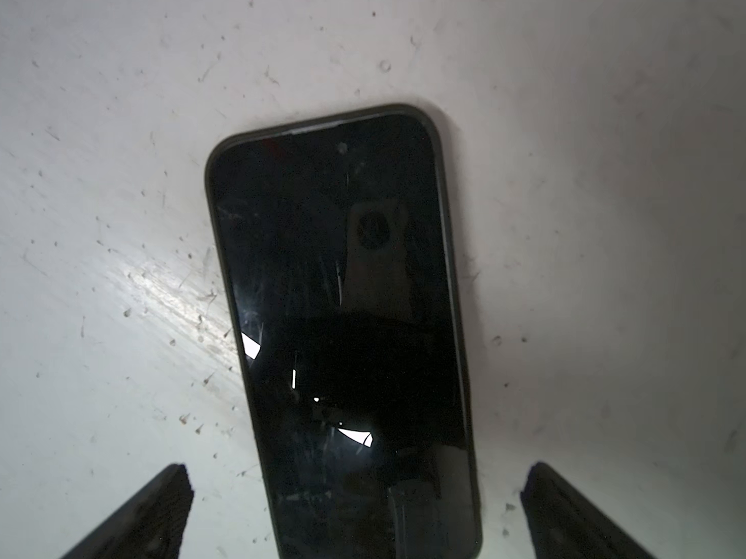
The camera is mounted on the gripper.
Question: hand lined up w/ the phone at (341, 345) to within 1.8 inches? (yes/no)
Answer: yes

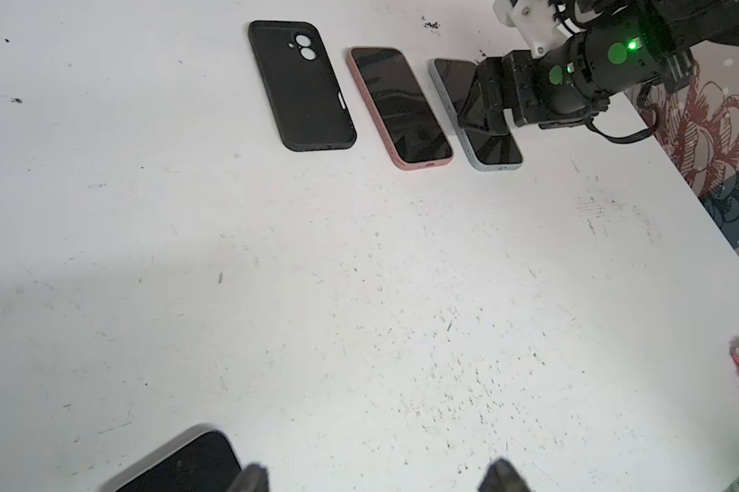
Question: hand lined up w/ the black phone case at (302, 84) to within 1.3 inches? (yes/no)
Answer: no

